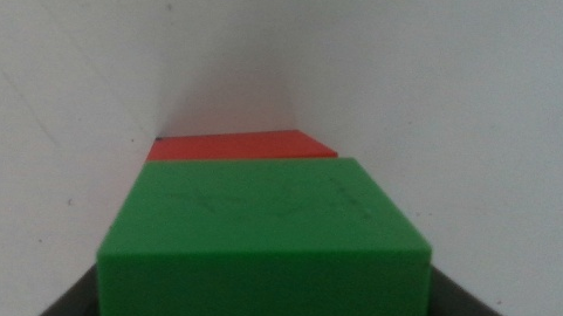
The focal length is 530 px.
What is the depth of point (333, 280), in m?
0.080
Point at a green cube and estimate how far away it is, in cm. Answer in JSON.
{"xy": [265, 252], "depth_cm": 7.9}
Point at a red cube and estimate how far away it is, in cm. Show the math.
Location: (239, 145)
Endpoints: (151, 147), (320, 143)
Apparent size = sqrt((320 - 151)**2 + (147 - 143)**2) = 169 px
Physical size ~ 5.5 cm
Depth = focal length * physical size / apparent size = 530 * 5.5 / 169 = 17.2 cm
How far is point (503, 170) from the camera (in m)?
0.185
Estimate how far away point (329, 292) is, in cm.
8.1
